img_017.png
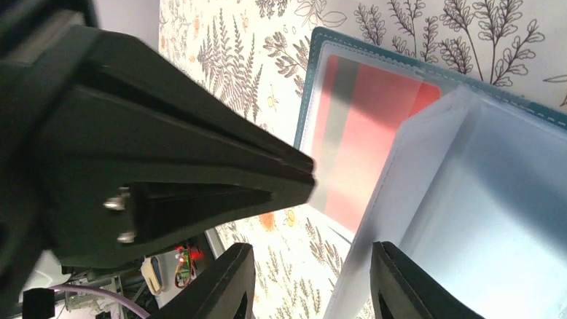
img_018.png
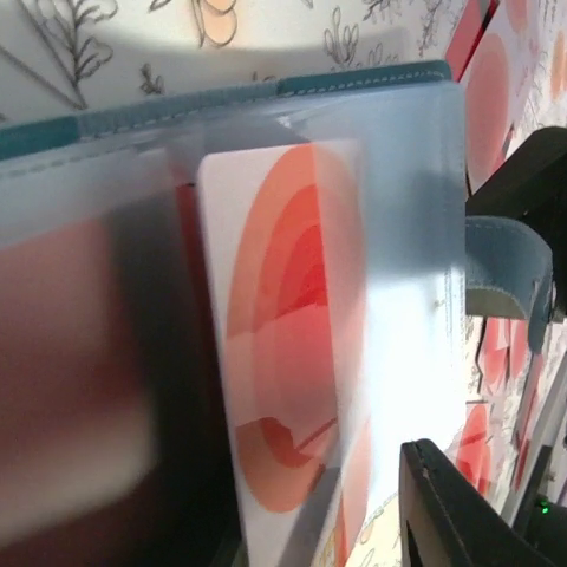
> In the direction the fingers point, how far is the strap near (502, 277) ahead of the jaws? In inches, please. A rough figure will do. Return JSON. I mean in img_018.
{"answer_in": 2}
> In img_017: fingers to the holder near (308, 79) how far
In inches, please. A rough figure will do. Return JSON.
{"answer_in": 5}
